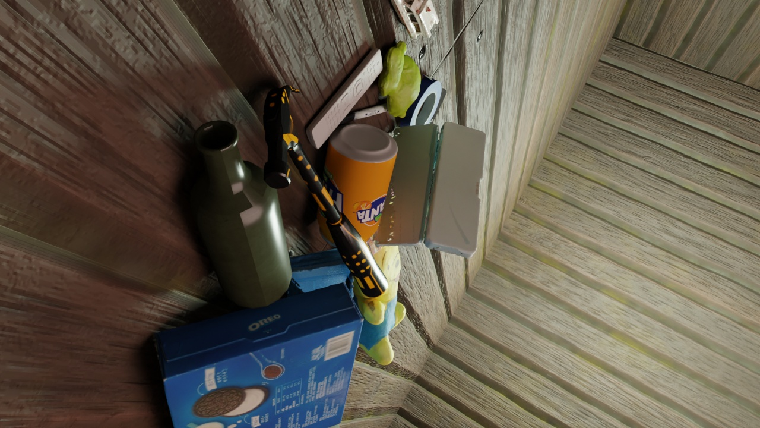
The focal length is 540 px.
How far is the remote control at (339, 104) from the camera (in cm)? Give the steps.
Edges: (381, 54), (309, 142)
Physical span across the line of sight ≈ 12.4 cm
Span in the image = √((381 - 309)² + (142 - 54)²) = 114 px
Depth = focal length × physical span / span in the image = 540 × 12.4 / 114 = 58.7 cm
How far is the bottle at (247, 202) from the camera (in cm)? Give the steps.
Edges: (220, 121), (254, 308)
Physical span across the line of sight ≈ 16.4 cm
Span in the image = √((254 - 220)² + (308 - 121)²) = 190 px
Depth = focal length × physical span / span in the image = 540 × 16.4 / 190 = 46.6 cm
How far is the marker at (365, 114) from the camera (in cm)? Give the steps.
Edges: (339, 123), (387, 109)
Physical span across the line of sight ≈ 6.1 cm
Span in the image = √((387 - 339)² + (123 - 109)²) = 50 px
Depth = focal length × physical span / span in the image = 540 × 6.1 / 50 = 65.9 cm
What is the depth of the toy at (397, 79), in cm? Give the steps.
Edges: (406, 45), (387, 110)
Physical span across the line of sight ≈ 8.4 cm
Span in the image = √((406 - 387)² + (110 - 45)²) = 68 px
Depth = focal length × physical span / span in the image = 540 × 8.4 / 68 = 66.7 cm
